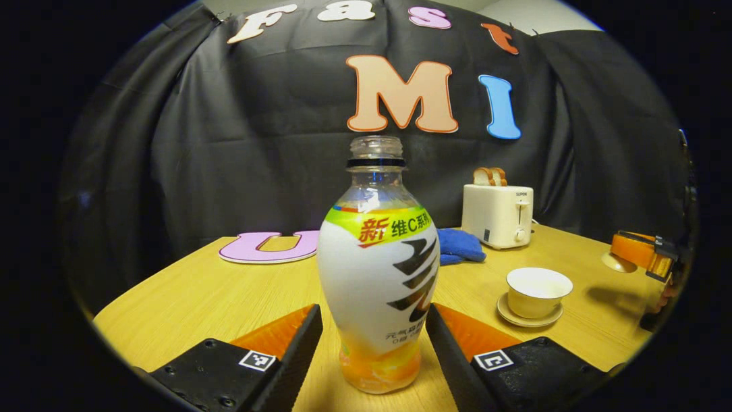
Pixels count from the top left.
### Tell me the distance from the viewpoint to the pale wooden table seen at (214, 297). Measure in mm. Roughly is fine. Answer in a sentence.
It's roughly 255 millimetres from the lens.

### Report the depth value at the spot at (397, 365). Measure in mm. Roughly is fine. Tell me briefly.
Around 107 millimetres.

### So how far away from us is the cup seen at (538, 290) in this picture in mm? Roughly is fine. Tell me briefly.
Approximately 170 millimetres.

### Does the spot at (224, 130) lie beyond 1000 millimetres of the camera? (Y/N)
N

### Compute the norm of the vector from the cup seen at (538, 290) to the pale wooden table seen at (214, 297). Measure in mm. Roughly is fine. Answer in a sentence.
It's about 455 millimetres.

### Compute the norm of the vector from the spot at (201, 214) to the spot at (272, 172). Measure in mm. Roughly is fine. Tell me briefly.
Approximately 315 millimetres.

